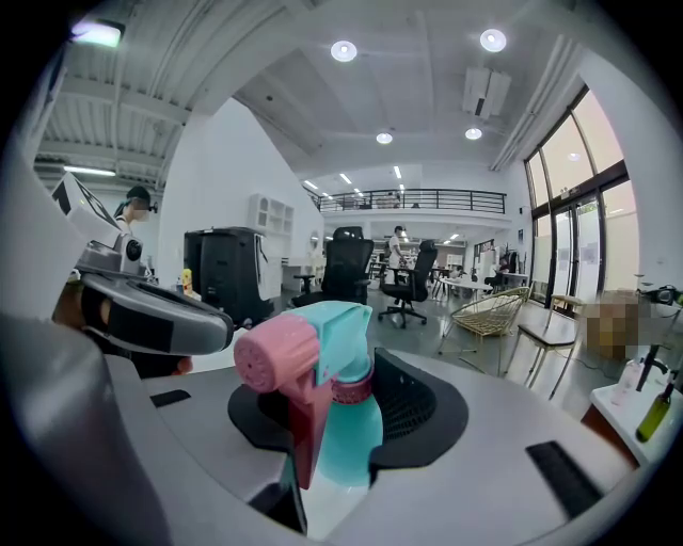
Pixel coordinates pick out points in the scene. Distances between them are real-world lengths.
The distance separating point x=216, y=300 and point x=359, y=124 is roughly 20 ft.
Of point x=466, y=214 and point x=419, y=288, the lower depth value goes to point x=419, y=288.
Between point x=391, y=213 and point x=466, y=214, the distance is 8 ft.
